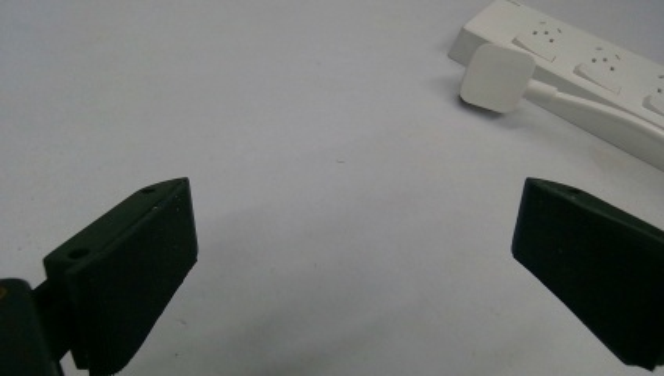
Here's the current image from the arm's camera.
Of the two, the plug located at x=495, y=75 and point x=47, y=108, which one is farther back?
plug located at x=495, y=75
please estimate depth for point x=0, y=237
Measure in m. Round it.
0.13
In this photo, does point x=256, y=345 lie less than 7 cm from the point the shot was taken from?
Nope.
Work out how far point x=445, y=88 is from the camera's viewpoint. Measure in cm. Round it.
23
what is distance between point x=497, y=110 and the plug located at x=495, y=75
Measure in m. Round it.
0.02
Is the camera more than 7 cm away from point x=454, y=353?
Yep.
